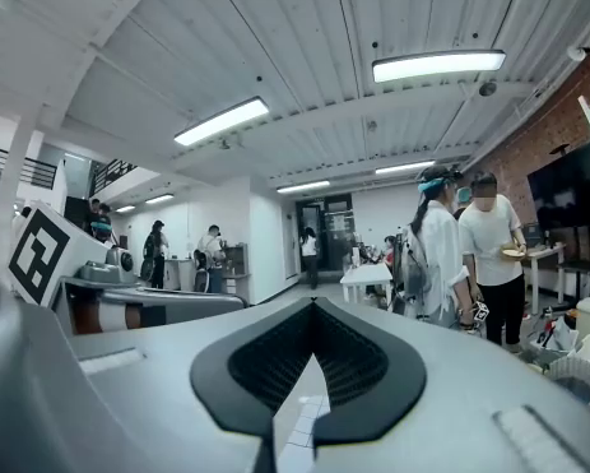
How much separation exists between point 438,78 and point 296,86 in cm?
170.6

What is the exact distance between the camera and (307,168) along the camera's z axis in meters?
4.263

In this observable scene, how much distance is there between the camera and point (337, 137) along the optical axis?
2.881 meters

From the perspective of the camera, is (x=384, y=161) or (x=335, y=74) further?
(x=384, y=161)

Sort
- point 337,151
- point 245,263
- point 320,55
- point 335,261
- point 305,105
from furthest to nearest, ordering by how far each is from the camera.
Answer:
point 335,261 > point 245,263 > point 337,151 > point 305,105 > point 320,55

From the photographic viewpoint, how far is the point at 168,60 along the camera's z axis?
1210 mm

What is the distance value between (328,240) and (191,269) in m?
3.225

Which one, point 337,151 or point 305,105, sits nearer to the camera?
point 305,105

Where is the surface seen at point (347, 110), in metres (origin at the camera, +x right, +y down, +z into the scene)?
(0.624, -1.544, 1.993)

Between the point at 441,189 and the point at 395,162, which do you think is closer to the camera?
the point at 441,189

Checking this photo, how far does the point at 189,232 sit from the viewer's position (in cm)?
459.1

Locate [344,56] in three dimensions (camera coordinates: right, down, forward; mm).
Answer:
(440, -1701, 1318)

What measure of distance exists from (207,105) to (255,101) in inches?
38.64

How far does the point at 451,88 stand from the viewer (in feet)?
4.745

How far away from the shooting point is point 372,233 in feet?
14.492

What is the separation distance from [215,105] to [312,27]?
147.1cm

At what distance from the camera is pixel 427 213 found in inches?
36.21

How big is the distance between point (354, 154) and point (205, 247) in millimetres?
3423

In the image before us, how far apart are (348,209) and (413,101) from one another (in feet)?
10.136

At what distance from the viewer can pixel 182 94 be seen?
67.73 inches

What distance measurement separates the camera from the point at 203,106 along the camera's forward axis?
196.6 centimetres

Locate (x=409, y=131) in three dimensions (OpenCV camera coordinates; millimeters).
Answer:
(1965, -1765, 2647)

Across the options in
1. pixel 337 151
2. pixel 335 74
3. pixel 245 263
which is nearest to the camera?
pixel 335 74
